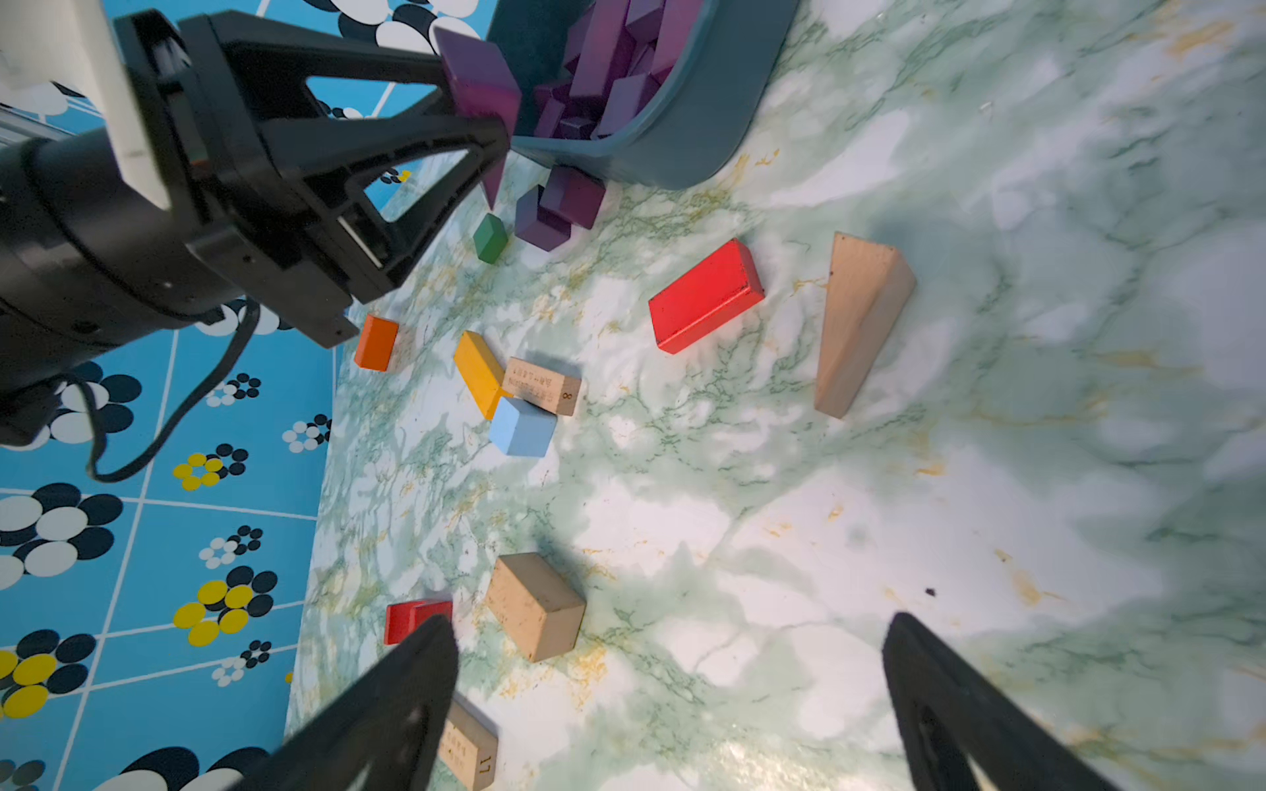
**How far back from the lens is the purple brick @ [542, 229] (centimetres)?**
31.6 cm

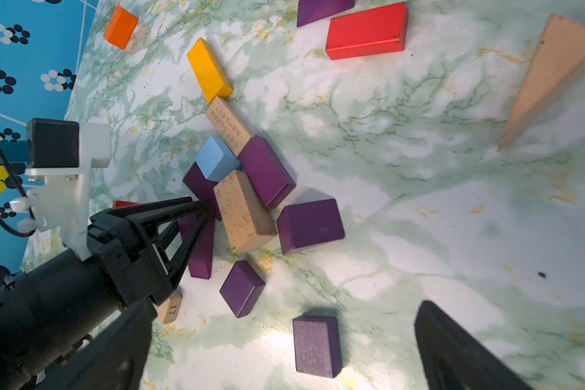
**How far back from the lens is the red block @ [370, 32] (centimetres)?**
21.0 cm

